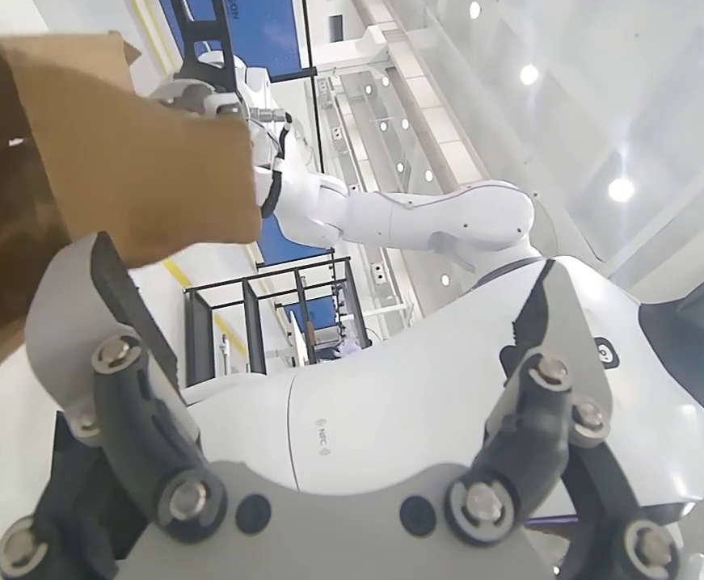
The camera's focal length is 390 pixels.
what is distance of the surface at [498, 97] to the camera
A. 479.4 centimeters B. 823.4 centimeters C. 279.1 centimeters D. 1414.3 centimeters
A. 479.4 centimeters
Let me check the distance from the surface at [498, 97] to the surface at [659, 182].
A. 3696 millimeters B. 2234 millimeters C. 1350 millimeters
B. 2234 millimeters
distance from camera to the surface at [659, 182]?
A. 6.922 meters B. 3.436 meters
B. 3.436 meters
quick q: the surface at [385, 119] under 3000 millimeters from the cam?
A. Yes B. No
B. No
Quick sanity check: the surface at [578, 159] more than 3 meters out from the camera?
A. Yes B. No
A. Yes
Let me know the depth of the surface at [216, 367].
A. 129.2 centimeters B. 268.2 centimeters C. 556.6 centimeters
B. 268.2 centimeters
